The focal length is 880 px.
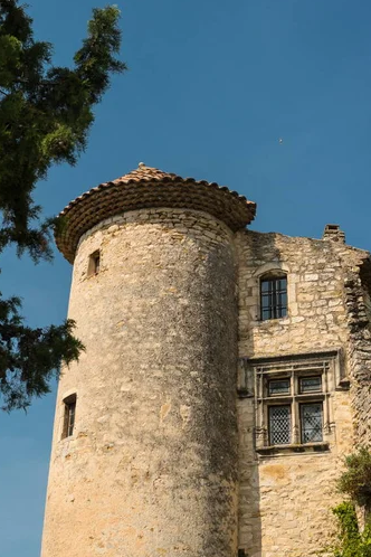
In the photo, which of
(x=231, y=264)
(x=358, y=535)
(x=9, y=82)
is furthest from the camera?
(x=231, y=264)

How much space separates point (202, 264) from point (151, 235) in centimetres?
119

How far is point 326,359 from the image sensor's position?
16.6 m

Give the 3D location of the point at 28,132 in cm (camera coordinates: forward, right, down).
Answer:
(1044, -187, -174)

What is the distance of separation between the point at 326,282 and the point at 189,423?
4242mm

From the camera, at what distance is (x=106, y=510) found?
14.8m

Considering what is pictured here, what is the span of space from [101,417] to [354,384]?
4669mm

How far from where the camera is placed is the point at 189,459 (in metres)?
15.2

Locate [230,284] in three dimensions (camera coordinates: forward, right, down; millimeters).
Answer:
(17614, 909, 124)

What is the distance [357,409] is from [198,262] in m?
4.14

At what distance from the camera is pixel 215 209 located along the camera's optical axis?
705 inches

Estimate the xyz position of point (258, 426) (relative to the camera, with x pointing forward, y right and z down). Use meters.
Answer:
(16.29, 1.36, 2.75)

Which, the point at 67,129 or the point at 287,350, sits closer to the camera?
the point at 67,129

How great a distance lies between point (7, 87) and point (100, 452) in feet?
23.8

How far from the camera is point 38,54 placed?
1181 cm

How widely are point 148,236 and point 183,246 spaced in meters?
0.75

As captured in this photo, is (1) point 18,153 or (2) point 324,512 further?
(2) point 324,512

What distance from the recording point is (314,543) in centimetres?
1504

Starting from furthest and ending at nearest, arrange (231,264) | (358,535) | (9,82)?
(231,264) > (358,535) > (9,82)

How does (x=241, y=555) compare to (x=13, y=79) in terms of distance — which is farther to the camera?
(x=241, y=555)

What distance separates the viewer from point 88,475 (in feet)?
50.1

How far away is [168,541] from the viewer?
14.4 metres

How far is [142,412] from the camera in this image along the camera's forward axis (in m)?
15.5
